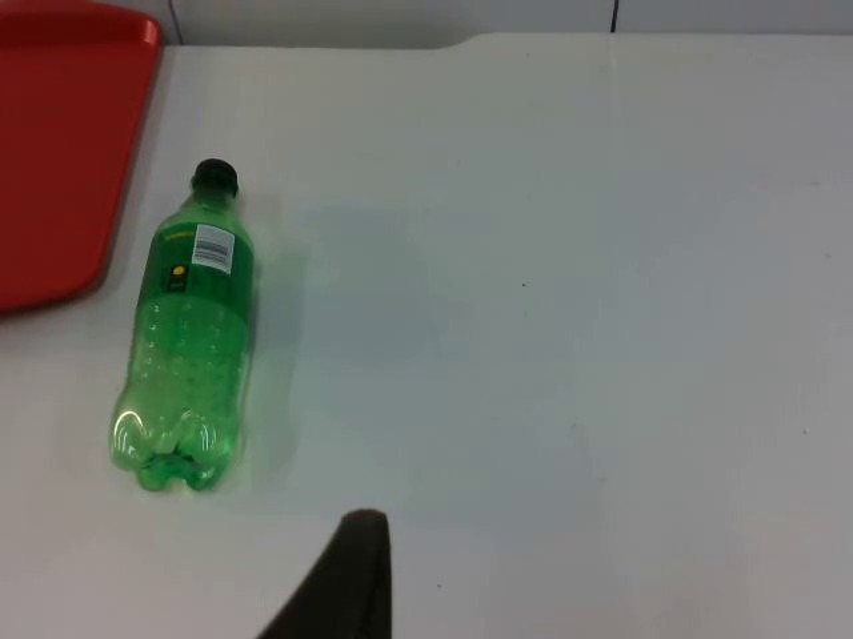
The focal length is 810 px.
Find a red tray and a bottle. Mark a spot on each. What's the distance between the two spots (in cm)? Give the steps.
Red tray: pixel (77, 60), depth ≈ 72.3 cm
Bottle: pixel (176, 418), depth ≈ 42.0 cm
Gap in the image plane ≈ 33.9 cm
Depth gap = 72.3 - 42.0 = 30.3 cm
Total distance = √(gap in the image plane² + depth gap²) = √(33.9² + 30.3²) = 45.5 cm
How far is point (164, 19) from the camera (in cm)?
75.0
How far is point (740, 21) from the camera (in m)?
0.706
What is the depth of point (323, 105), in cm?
67.0
